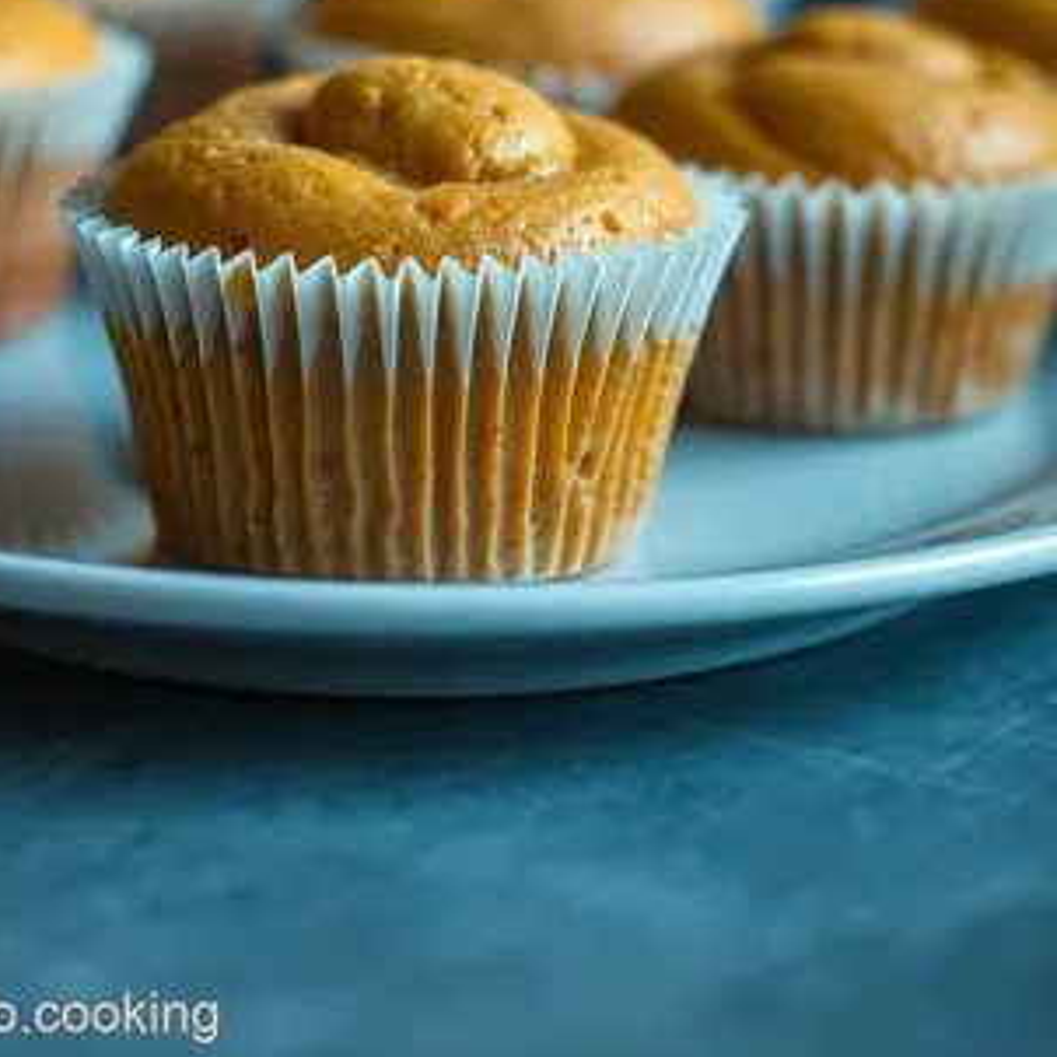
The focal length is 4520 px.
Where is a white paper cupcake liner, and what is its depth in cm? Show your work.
Position in the image: (400, 400)
Edge pixels: (134, 400), (680, 393)
Span in pixels = √((680 − 134)² + (400 − 393)²) = 546 px
Physical span ≈ 6.7 cm
Distance from the camera = focal length × physical span ÷ span in pixels = 4520 × 6.7 ÷ 546 = 55.5 cm
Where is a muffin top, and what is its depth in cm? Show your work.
Position in the image: (400, 169)
Edge pixels: (120, 169), (687, 183)
Span in pixels = √((687 − 120)² + (183 − 169)²) = 567 px
Physical span ≈ 7.0 cm
Distance from the camera = focal length × physical span ÷ span in pixels = 4520 × 7.0 ÷ 567 = 55.8 cm
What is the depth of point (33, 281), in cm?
64.3
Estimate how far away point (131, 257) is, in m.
0.554
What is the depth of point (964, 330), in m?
0.608
